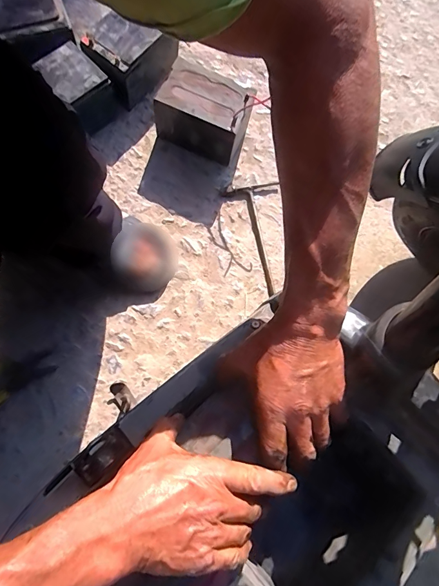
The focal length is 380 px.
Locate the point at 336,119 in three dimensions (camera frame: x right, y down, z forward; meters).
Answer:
(0.082, -0.122, 0.265)

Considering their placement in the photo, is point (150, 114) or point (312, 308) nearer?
point (312, 308)

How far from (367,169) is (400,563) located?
331 millimetres

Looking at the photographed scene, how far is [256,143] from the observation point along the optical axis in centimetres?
75.0

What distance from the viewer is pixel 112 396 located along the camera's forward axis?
1.961ft

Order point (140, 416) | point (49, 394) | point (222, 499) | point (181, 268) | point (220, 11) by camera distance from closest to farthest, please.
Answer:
point (220, 11), point (222, 499), point (140, 416), point (49, 394), point (181, 268)

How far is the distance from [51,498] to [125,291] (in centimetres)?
34.0

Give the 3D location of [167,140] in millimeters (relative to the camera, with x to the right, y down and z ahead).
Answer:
(-98, -292, 717)

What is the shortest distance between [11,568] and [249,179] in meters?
0.65

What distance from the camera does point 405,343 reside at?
319 mm

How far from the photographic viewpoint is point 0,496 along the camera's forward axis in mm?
526

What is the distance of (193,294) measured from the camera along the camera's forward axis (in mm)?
655

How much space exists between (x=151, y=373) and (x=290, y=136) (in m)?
0.44

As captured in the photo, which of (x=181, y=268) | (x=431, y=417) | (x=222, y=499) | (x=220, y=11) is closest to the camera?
(x=220, y=11)

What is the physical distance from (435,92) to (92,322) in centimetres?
87.8

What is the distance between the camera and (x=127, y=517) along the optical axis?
0.27 metres

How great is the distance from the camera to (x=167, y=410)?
0.39 meters

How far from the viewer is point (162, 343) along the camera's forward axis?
629 mm

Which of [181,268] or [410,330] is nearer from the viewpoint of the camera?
[410,330]

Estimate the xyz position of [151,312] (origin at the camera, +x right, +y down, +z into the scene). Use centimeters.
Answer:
(-11.6, 3.4, 63.9)

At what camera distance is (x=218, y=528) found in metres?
0.30

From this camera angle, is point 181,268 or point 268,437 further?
point 181,268

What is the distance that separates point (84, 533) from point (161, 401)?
155 mm
